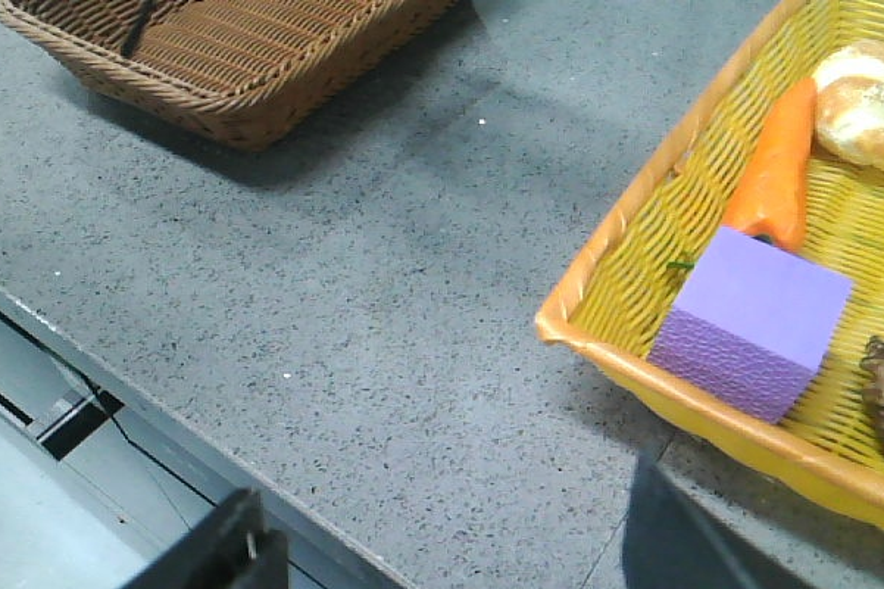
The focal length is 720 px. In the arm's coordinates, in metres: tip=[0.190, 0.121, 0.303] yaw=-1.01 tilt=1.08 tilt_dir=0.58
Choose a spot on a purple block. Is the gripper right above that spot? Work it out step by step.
Purple block: pixel (749, 327)
Where the gripper would land: below the picture
Error right in the picture ≈ 0.118 m
Error up in the picture ≈ 0.143 m
Picture right, in the arm's axes = (cos(yaw), sin(yaw)) = (cos(-1.01), sin(-1.01)) = (0.532, -0.847)
Picture up, in the arm's axes = (-sin(yaw), cos(yaw)) = (0.847, 0.532)
Move = error right * picture right + error up * picture up = 0.118 * (0.532, -0.847) + 0.143 * (0.847, 0.532) = (0.184, -0.024) m
Target = tip + move = (0.190, 0.121) + (0.184, -0.024) = (0.374, 0.097) m
Length of the move = sqrt(0.184^2 + (-0.024)^2) = 0.186 m
Lined up (within 0.02 m)? 0.186 >= 0.02, so no
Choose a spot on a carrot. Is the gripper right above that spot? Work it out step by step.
Carrot: pixel (768, 199)
Where the gripper would land: below the picture
Error right in the picture ≈ 0.163 m
Error up in the picture ≈ 0.250 m
Picture right, in the arm's axes = (cos(yaw), sin(yaw)) = (cos(-1.01), sin(-1.01)) = (0.532, -0.847)
Picture up, in the arm's axes = (-sin(yaw), cos(yaw)) = (0.847, 0.532)
Move = error right * picture right + error up * picture up = 0.163 * (0.532, -0.847) + 0.250 * (0.847, 0.532) = (0.298, -0.005) m
Target = tip + move = (0.190, 0.121) + (0.298, -0.005) = (0.488, 0.116) m
Length of the move = sqrt(0.298^2 + (-0.005)^2) = 0.298 m
Lined up (within 0.02 m)? 0.298 >= 0.02, so no
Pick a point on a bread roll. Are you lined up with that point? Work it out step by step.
Bread roll: pixel (862, 106)
Where the gripper would land: below the picture
Error right in the picture ≈ 0.234 m
Error up in the picture ≈ 0.318 m
Picture right, in the arm's axes = (cos(yaw), sin(yaw)) = (cos(-1.01), sin(-1.01)) = (0.532, -0.847)
Picture up, in the arm's axes = (-sin(yaw), cos(yaw)) = (0.847, 0.532)
Move = error right * picture right + error up * picture up = 0.234 * (0.532, -0.847) + 0.318 * (0.847, 0.532) = (0.394, -0.029) m
Target = tip + move = (0.190, 0.121) + (0.394, -0.029) = (0.584, 0.092) m
Length of the move = sqrt(0.394^2 + (-0.029)^2) = 0.395 m
Lined up (within 0.02 m)? 0.395 >= 0.02, so no
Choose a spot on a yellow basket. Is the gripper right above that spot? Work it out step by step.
Yellow basket: pixel (608, 305)
Where the gripper would land: below the picture
Error right in the picture ≈ 0.070 m
Error up in the picture ≈ 0.178 m
Picture right, in the arm's axes = (cos(yaw), sin(yaw)) = (cos(-1.01), sin(-1.01)) = (0.532, -0.847)
Picture up, in the arm's axes = (-sin(yaw), cos(yaw)) = (0.847, 0.532)
Move = error right * picture right + error up * picture up = 0.070 * (0.532, -0.847) + 0.178 * (0.847, 0.532) = (0.188, 0.035) m
Target = tip + move = (0.190, 0.121) + (0.188, 0.035) = (0.378, 0.156) m
Length of the move = sqrt(0.188^2 + 0.035^2) = 0.191 m
Lined up (within 0.02 m)? 0.191 >= 0.02, so no
